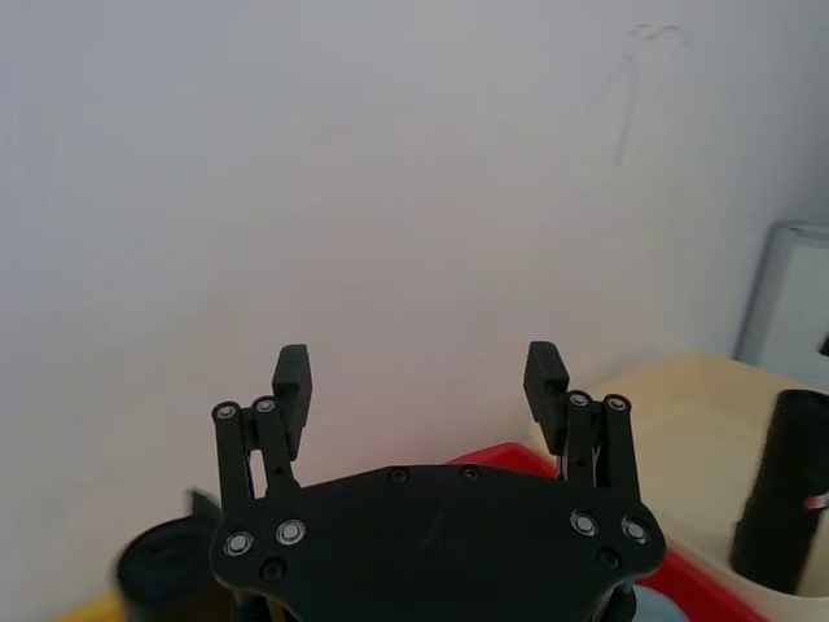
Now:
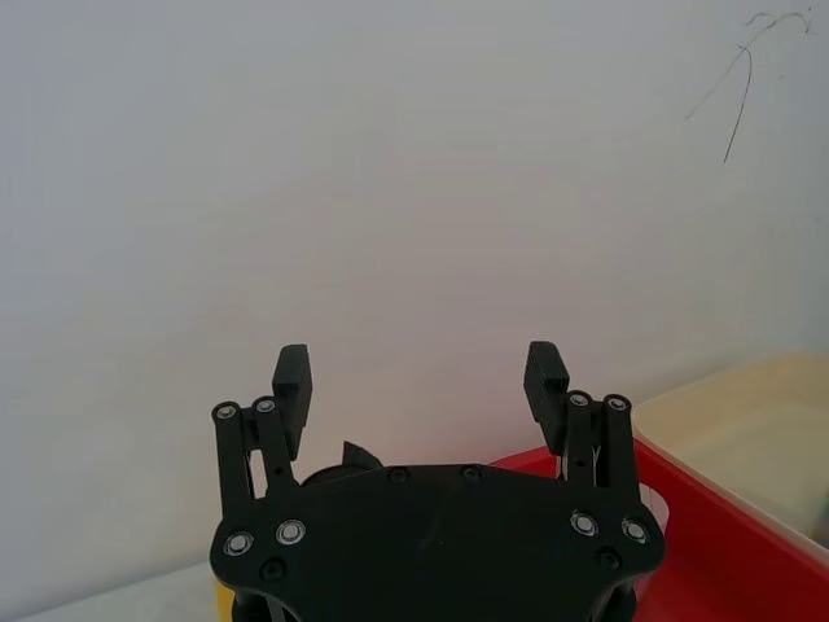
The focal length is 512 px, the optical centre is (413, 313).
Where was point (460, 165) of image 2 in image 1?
[281, 169]
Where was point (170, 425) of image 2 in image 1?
out of view
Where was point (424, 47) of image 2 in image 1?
[225, 30]
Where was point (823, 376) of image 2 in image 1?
[667, 379]
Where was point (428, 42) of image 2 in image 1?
[230, 25]
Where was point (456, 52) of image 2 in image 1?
[268, 40]
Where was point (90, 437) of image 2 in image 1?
out of view
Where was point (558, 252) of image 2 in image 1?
[405, 265]
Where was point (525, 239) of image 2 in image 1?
[365, 252]
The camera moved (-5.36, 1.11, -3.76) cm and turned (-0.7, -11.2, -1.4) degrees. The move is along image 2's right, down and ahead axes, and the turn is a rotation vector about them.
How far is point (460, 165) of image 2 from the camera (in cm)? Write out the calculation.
Same point in image 1: (281, 169)
Lens distortion: small
Corrected for the turn = (281, 169) rotated by (0.7, 11.2, 1.4) degrees = (387, 165)
Parallax in x = 387 - 460 = -73 px
Pixels from centre = 387 - 413 = -26 px
Depth = (focal length * move right - pixels from centre * move ahead) / parallax = (512 * (-5.36) - (-26) * (-3.76)) / (-73) = (-2744.32 - 97.76) / (-73) = -2842.08 / (-73) = 38.9 cm
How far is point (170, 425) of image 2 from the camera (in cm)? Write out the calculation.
Same point in image 1: out of view, so can't triangulate
Depth by eye ~ 36.1 cm
